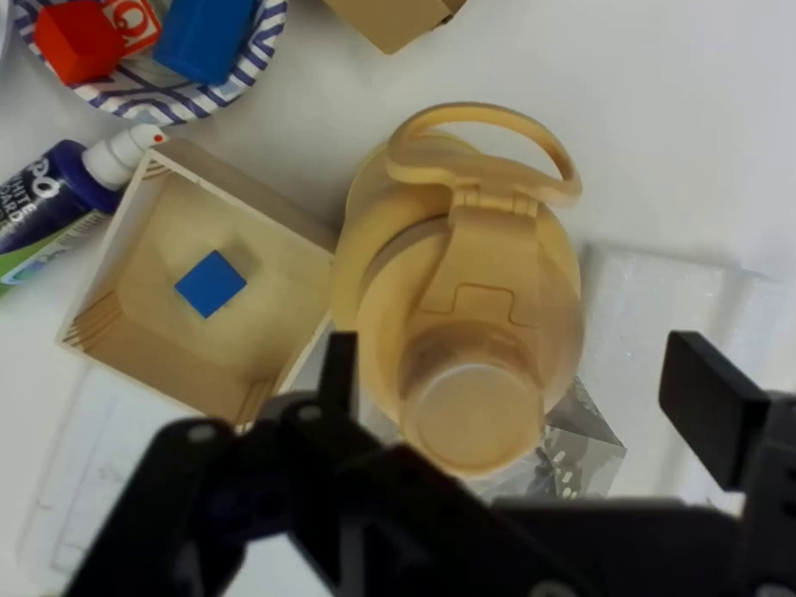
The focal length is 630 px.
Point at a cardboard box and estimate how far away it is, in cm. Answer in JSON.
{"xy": [395, 6], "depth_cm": 32.5}
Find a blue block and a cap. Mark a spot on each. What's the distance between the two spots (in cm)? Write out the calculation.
Blue block: pixel (211, 284), depth ~ 39.1 cm
Cap: pixel (111, 157), depth ~ 35.5 cm
Gap across the image ~ 8.4 cm
Depth gap = 39.1 - 35.5 = 3.6 cm
Total distance = sqrt(gap across the image**2 + depth gap**2) = sqrt(8.4**2 + 3.6**2) = 9.1 cm
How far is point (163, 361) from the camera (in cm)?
39.5
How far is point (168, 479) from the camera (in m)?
0.10
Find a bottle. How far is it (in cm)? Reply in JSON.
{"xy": [50, 205], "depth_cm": 35.5}
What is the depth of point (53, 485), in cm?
45.2
